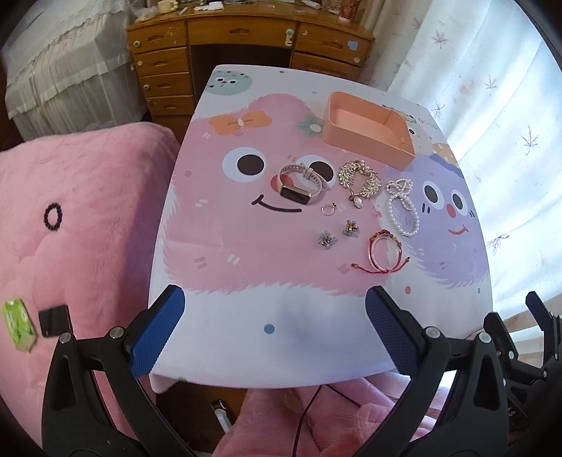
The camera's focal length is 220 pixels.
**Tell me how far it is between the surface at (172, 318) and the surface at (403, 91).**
around 85 cm

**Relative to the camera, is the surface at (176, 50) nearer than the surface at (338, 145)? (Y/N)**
N

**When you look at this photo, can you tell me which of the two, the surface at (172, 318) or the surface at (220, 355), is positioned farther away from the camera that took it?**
the surface at (220, 355)

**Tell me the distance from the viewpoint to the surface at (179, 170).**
around 31 cm

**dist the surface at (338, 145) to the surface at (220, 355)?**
around 38 cm

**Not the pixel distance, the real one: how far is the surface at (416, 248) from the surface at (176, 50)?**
around 121 cm

